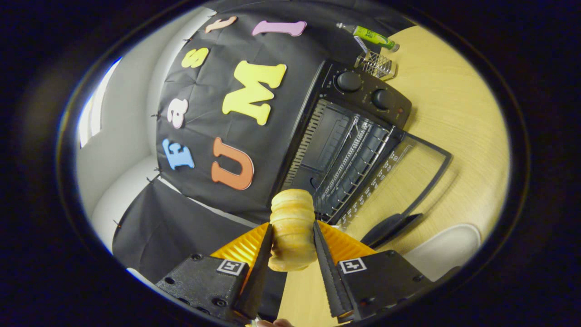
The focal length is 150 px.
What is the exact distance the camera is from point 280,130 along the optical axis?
0.656 metres

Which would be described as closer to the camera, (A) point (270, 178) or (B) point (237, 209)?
(A) point (270, 178)

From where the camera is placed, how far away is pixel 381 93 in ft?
0.535

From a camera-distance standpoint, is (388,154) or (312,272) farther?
(312,272)

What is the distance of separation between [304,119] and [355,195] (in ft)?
0.673

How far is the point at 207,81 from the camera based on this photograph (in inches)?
25.01

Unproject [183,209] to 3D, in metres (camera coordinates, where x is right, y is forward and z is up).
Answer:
(-0.822, 0.846, -0.339)

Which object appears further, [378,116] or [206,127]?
[206,127]

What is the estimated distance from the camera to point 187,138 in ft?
2.697

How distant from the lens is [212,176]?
0.893m

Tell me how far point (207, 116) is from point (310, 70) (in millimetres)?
643

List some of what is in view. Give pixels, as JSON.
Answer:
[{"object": "wooden table", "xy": [453, 113]}, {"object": "white plate", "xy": [447, 247]}, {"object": "pale tan bread roll", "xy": [292, 227]}, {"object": "small wire holder", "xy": [376, 64]}, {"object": "black toaster oven", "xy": [349, 136]}, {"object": "wire rack", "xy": [353, 168]}]

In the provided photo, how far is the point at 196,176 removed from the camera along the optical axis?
93.3cm

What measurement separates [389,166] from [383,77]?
14.68 inches

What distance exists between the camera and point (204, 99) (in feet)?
2.259

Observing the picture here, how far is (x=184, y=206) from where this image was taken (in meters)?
0.870

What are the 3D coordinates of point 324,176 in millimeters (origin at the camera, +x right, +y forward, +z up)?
(86, 419, -24)

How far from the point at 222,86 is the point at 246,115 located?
0.896ft
